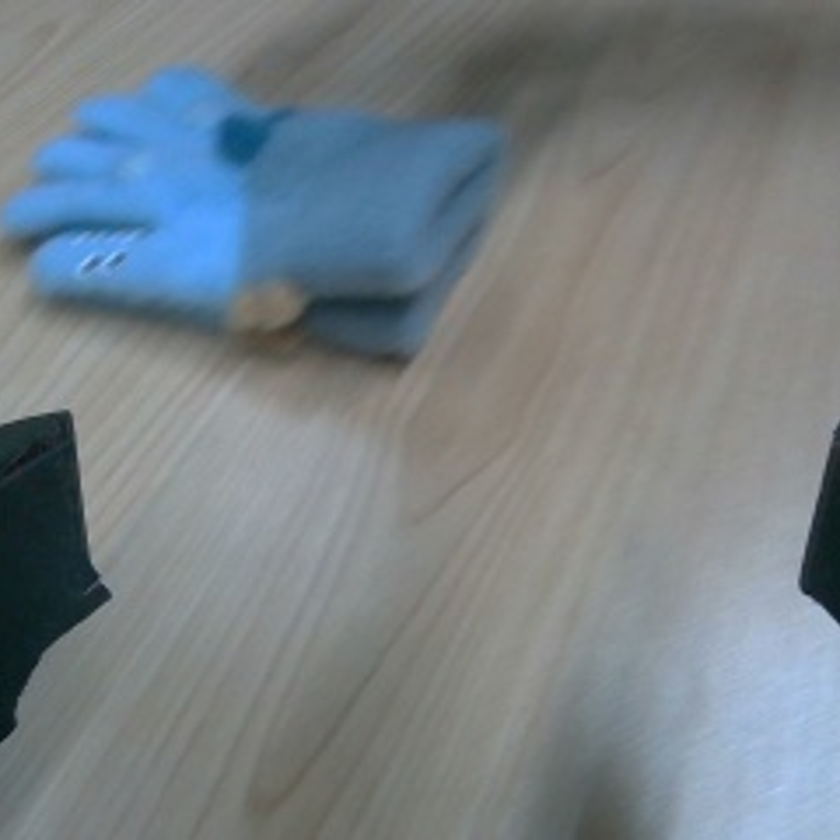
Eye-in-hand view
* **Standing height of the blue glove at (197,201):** 3 cm
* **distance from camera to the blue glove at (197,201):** 20 cm
